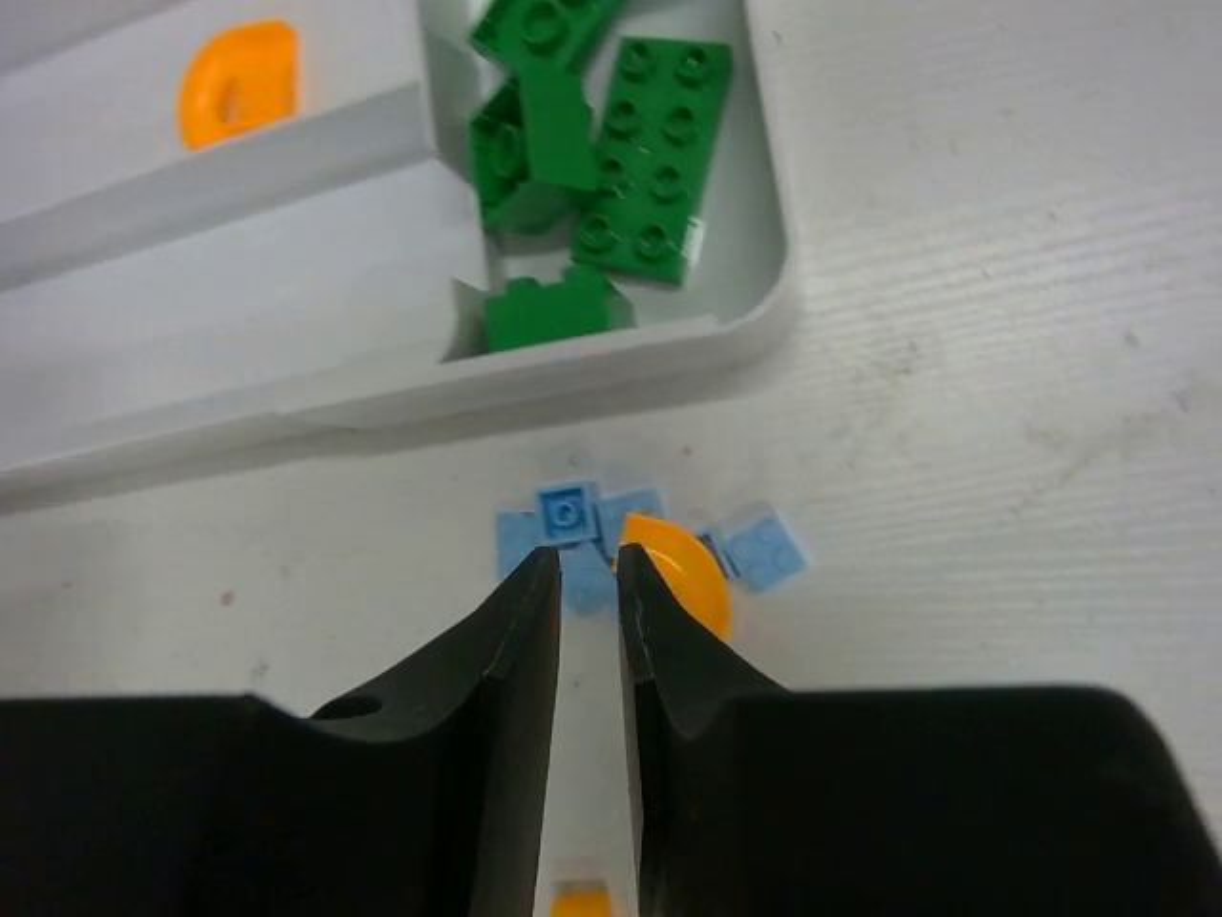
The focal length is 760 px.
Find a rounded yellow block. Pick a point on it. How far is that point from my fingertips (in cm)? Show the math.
Where the fingertips would meet: at (588, 561), depth: about 14.9 cm
Rounded yellow block: at (680, 558), depth: about 19.1 cm
Ahead = object depth - fingertip depth = 19.1 - 14.9 = 4.2 cm
Right of the fingertips: about 2.2 cm
Down from the fingertips: about 0.5 cm
Straight-line distance = sqrt(ahead^2 + right^2 + down^2) = sqrt(4.2^2 + 2.2^2 + 0.5^2) = 4.8 cm
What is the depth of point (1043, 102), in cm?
18.9
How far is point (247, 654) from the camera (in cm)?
24.6
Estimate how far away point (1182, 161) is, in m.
0.180
